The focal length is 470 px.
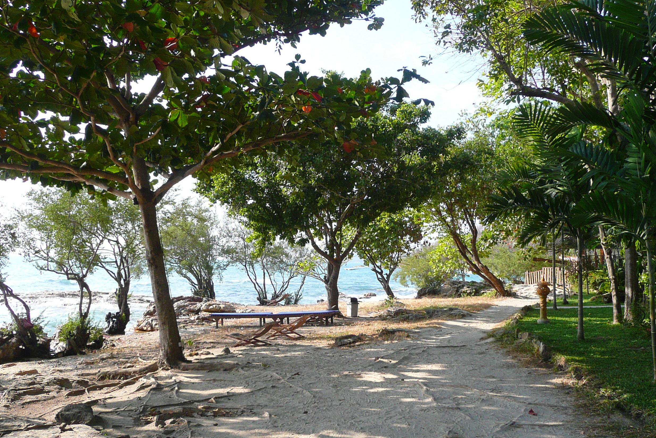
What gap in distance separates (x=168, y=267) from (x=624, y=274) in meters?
19.5

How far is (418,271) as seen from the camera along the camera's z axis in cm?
2780

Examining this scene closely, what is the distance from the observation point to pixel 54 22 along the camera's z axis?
4288 mm

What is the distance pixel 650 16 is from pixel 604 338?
18.3 ft

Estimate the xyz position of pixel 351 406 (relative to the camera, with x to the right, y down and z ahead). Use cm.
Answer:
(28, 221, 544)

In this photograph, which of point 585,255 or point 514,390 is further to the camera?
point 585,255

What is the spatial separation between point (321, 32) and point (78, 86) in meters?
3.88

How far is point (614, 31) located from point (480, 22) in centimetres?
501

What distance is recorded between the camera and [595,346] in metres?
7.39

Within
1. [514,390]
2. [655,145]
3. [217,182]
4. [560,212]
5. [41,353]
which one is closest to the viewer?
[655,145]

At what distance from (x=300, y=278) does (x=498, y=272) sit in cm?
3169

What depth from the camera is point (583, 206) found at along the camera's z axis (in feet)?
16.1

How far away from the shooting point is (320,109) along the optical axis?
587 cm

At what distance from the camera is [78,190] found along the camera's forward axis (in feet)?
27.0

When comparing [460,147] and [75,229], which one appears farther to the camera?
[460,147]

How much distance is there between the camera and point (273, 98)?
618 cm

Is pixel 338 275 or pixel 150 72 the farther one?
pixel 338 275

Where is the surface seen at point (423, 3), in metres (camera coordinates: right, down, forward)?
(2.15, -4.82, 10.57)

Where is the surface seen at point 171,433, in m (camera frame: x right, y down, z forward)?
(-1.55, 2.13, 4.59)

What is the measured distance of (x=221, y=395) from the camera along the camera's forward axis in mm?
5973

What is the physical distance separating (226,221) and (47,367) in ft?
51.1

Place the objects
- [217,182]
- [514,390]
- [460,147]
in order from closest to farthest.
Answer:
1. [514,390]
2. [217,182]
3. [460,147]

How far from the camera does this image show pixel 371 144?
6.74 m
